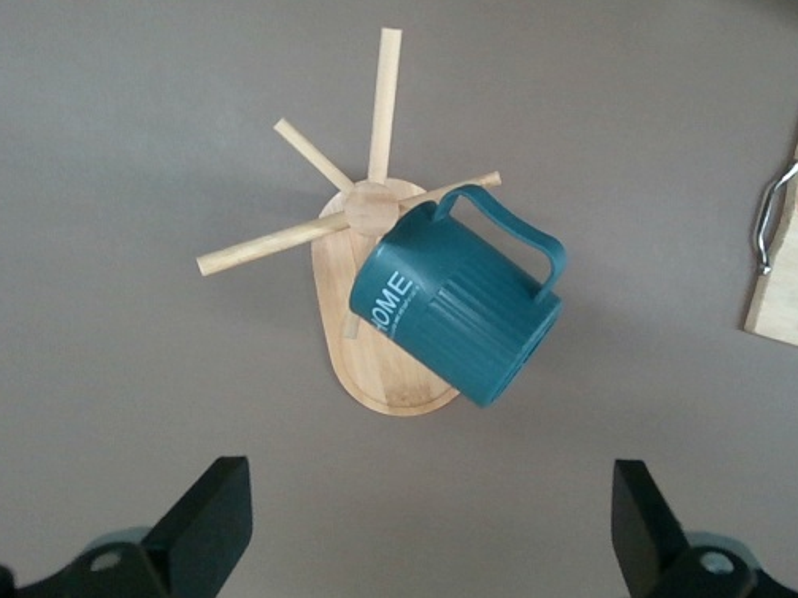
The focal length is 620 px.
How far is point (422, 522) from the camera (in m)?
0.59
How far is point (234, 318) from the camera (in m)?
0.55
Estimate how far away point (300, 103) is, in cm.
54.4
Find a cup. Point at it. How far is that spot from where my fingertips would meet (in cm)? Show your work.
Where the fingertips would meet: pixel (431, 496), depth ≈ 16.4 cm
Cup: pixel (435, 287), depth ≈ 31.3 cm
Forward = object depth - fingertip depth = 31.3 - 16.4 = 14.9 cm
Right of the fingertips ≈ -0.7 cm
Down from the fingertips ≈ -5.0 cm
Straight-line distance = √(forward² + right² + down²) = √(14.9² + (-0.7)² + (-5.0)²) = 15.7 cm
